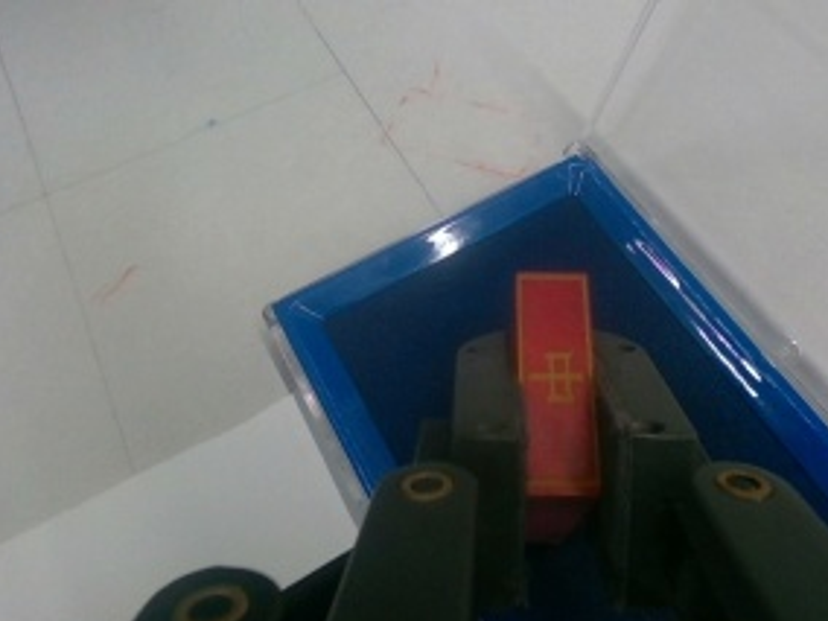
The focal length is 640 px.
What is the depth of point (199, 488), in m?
0.137
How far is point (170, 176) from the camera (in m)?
0.177
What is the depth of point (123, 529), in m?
0.134
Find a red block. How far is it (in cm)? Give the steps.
Pixel: (552, 293)
Endpoints: (550, 276), (565, 538)
Size in the image = √((565 − 550)² + (538 − 276)²) = 262 px
Actual size ≈ 4.0 cm
Depth = focal length × actual size / size in the image = 640 × 4.0 / 262 = 9.8 cm
